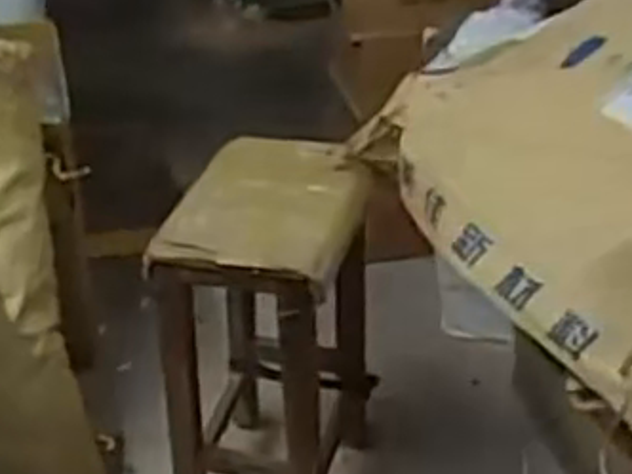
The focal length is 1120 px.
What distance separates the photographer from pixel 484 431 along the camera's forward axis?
6.615 feet

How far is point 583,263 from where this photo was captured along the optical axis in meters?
1.280

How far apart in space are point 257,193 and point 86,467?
500 millimetres

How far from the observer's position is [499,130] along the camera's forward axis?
1.508 m

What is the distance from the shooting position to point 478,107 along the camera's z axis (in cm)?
149.2

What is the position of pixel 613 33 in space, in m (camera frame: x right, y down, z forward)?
(0.413, -0.286, 1.725)

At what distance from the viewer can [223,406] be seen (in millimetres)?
1986

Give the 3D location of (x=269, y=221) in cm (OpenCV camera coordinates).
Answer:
(-6.6, -1.9, 152.0)

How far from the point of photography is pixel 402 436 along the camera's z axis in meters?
1.994

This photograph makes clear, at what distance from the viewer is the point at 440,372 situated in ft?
7.662

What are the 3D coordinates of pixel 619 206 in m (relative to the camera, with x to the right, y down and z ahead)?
(0.321, -0.029, 1.297)

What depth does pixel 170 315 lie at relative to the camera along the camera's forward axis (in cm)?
150.9

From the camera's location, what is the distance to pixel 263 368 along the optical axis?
6.354 ft

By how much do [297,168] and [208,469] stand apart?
1.500 feet
